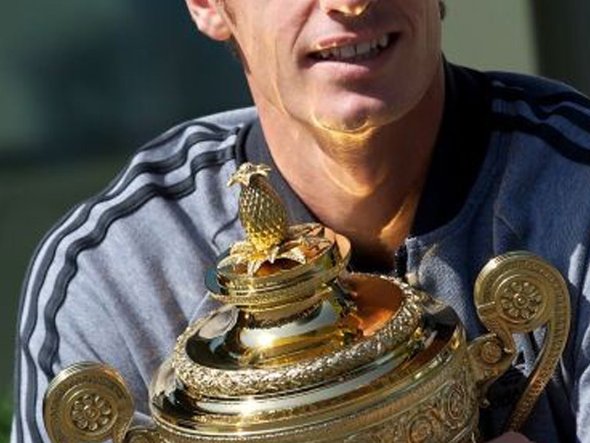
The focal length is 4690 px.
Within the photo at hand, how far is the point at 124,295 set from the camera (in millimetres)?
5895

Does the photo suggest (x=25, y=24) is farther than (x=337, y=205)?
Yes

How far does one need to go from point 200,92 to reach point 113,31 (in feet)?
0.92

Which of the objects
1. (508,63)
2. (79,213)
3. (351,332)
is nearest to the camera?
(351,332)

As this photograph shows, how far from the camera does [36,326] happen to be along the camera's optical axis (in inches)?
235

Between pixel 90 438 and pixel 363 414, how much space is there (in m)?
0.37

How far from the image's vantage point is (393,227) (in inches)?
230

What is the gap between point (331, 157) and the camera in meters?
5.77

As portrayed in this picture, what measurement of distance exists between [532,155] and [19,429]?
0.77 m

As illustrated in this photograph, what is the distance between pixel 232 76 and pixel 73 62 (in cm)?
44

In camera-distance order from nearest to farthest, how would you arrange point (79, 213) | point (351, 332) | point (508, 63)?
point (351, 332), point (79, 213), point (508, 63)

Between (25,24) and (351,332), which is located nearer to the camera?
(351,332)

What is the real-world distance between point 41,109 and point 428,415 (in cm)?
733

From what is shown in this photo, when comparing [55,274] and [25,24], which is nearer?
[55,274]

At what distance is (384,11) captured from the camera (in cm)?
545

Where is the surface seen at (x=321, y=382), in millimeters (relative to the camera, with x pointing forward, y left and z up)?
(5126, -29, -176)

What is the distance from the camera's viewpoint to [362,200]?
583 centimetres

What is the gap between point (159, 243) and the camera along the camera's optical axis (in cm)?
600

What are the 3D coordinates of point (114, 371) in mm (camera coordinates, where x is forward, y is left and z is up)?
(5337, 205, -171)

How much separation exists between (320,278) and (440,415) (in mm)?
202

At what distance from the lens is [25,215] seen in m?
12.6

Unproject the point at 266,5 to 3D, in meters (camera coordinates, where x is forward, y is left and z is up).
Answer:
(5.57, 0.03, 0.26)

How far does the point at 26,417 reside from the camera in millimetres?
5900
